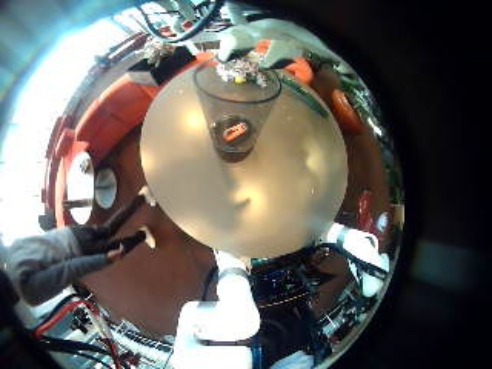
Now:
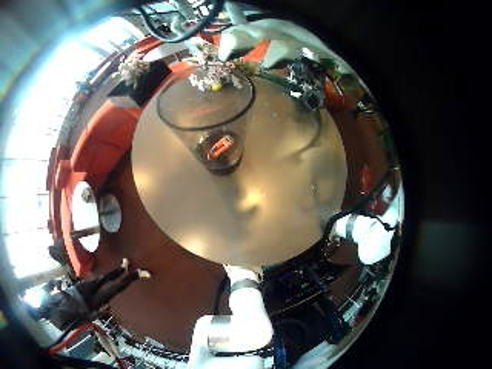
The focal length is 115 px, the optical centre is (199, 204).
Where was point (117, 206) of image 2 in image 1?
[114, 182]
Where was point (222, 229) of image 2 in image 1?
[220, 215]
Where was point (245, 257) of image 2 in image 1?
[237, 247]
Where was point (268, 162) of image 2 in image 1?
[275, 159]
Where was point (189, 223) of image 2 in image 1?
[189, 204]
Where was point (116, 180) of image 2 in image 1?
[116, 156]
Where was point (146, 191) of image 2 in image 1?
[151, 166]
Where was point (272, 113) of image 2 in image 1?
[287, 116]
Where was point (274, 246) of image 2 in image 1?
[267, 241]
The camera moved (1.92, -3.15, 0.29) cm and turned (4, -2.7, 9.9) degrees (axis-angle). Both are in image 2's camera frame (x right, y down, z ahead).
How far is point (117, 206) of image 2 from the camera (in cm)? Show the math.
Same point in image 1: (114, 182)
Lens distortion: too large to triangulate
Estimated depth ≈ 144.1 cm
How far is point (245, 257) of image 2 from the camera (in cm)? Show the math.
Same point in image 1: (237, 247)
Lens distortion: too large to triangulate
Estimated depth ≈ 34.1 cm
